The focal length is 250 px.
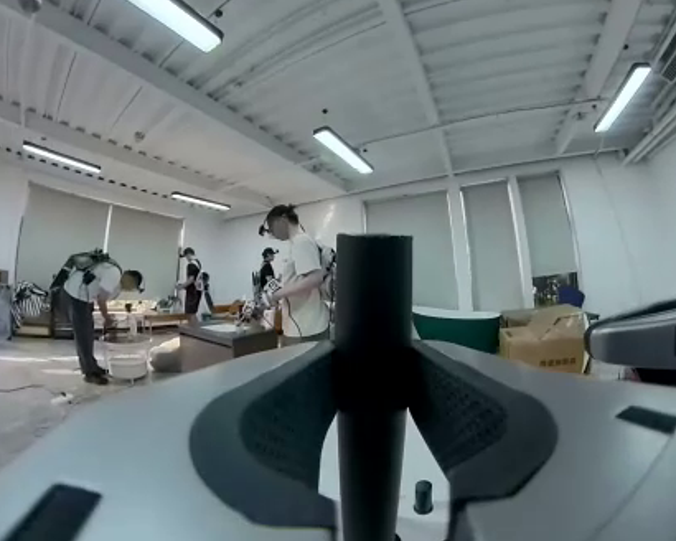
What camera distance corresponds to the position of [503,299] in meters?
3.353

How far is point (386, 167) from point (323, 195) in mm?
1460

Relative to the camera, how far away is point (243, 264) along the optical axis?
5377 mm

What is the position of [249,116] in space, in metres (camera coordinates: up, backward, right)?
(1.673, -2.404, -1.037)

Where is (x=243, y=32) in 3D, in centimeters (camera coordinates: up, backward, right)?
(170.1, -129.3, -77.2)

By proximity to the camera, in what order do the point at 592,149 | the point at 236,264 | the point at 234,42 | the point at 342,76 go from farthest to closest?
the point at 236,264, the point at 592,149, the point at 342,76, the point at 234,42

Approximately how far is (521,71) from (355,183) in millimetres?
3183

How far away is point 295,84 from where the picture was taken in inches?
75.55

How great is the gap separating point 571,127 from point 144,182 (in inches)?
268.61

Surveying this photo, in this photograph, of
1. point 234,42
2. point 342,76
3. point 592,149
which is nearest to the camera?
point 234,42

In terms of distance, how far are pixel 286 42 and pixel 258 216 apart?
13.472ft

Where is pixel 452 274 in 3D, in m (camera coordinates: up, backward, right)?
(-0.111, -3.738, 1.799)

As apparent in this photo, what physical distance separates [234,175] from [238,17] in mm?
3088

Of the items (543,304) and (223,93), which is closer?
(223,93)

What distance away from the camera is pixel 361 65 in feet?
5.405

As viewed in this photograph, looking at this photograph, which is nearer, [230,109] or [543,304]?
[230,109]

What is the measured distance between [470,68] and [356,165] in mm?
1788

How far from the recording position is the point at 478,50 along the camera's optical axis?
1.316 m

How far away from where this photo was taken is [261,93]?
2020 mm

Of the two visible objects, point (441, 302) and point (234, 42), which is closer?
point (234, 42)

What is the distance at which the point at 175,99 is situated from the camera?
176.1 cm

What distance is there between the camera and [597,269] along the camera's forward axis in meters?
2.478

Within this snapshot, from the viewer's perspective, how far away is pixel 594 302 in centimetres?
252.0
